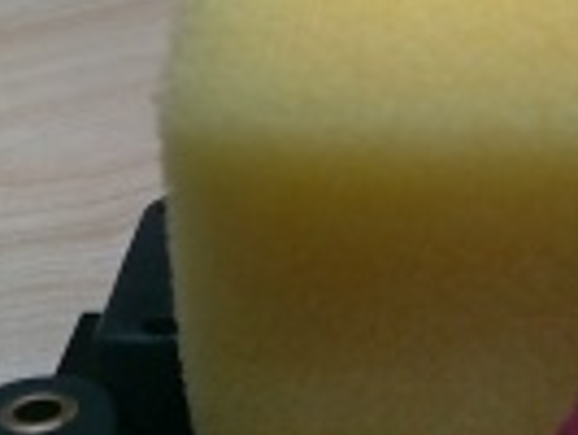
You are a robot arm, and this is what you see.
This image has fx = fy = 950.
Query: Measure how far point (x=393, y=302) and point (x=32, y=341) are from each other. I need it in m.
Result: Roughly 0.157 meters.
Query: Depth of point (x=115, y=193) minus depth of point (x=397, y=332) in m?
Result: Roughly 0.169 meters.
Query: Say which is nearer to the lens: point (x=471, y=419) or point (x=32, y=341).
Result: Point (x=471, y=419).
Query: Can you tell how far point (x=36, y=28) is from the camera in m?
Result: Roughly 0.255 meters.
